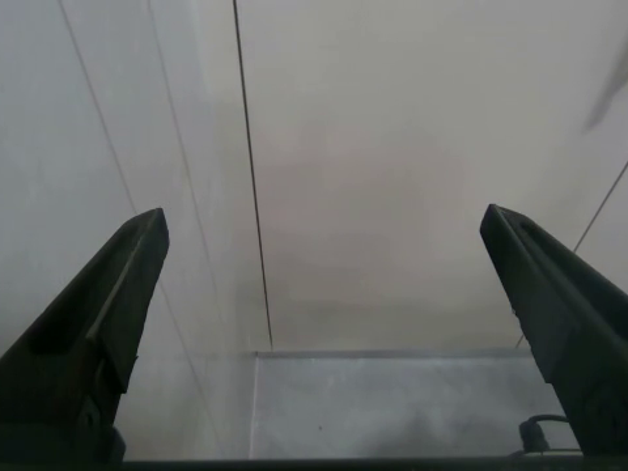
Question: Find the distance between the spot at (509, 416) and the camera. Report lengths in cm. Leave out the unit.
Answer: 72

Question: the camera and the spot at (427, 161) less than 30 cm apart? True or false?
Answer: False

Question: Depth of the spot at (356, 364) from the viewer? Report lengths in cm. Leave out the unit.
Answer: 77

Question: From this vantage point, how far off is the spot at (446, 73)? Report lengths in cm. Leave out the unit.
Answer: 43

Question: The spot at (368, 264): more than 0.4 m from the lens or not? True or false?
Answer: True

